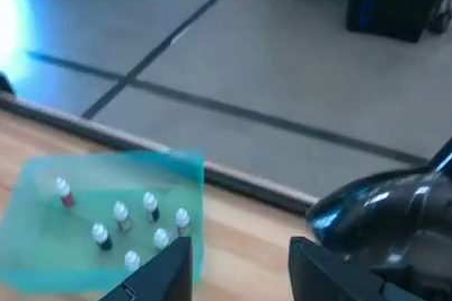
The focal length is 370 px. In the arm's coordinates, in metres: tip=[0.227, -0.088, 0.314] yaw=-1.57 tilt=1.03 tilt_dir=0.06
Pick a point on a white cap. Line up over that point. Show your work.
White cap: at (149, 197)
Spot straight below the gripper: below the picture
Gap right in the picture ≈ -0.125 m
Gap up in the picture ≈ 0.253 m
Picture right, in the arm's axes = (cos(yaw), sin(yaw)) = (cos(-1.57), sin(-1.57)) = (0.001, -1.000)
Picture up, in the arm's axes = (-sin(yaw), cos(yaw)) = (1.000, 0.001)
Move = gap right · picture right + gap up · picture up = -0.125 · (0.001, -1.000) + 0.253 · (1.000, 0.001) = (0.253, 0.125) m
Goal = tip + move = (0.227, -0.088) + (0.253, 0.125) = (0.480, 0.037) m
Distance to move = √(0.253² + 0.125²) = 0.282 m
Lined up to begin with (within 0.02 m)? 0.282 ≥ 0.02, so no
